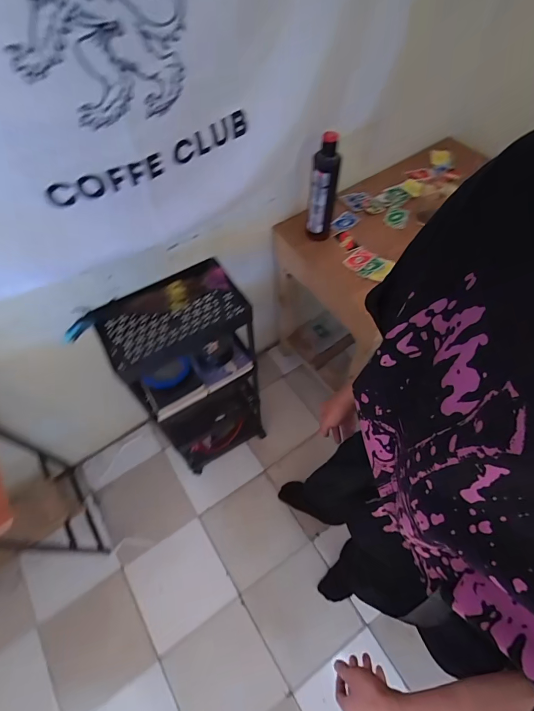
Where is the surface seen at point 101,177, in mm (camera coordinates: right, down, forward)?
(-292, -313, 655)

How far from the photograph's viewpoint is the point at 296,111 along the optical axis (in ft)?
2.802

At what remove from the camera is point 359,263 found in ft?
3.435

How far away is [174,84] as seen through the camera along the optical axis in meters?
0.596

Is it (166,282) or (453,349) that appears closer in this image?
(453,349)

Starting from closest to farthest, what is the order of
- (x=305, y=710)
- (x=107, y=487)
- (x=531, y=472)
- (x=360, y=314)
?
(x=531, y=472), (x=360, y=314), (x=305, y=710), (x=107, y=487)

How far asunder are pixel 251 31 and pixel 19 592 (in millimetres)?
1682

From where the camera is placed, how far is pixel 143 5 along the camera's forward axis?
0.497m

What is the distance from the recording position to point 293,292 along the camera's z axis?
129.9 centimetres

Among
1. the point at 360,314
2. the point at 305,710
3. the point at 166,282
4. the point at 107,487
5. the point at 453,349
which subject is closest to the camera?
the point at 453,349

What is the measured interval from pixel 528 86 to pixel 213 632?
194.5 cm

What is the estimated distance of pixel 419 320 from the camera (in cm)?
31.8

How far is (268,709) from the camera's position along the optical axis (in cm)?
108.6

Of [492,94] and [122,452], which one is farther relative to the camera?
[122,452]

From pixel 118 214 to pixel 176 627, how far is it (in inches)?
48.51

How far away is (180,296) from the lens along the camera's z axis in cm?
85.5

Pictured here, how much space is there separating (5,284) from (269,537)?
43.35 inches

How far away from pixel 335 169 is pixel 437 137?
54.1cm

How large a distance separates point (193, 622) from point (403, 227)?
1.398 meters

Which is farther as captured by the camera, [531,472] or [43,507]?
[43,507]

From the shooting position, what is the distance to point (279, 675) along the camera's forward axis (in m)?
1.126

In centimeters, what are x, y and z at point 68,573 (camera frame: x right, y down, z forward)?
(-63.2, 69.6, 118.6)

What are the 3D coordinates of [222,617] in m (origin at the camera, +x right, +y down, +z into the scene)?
(-0.145, 0.848, 1.201)
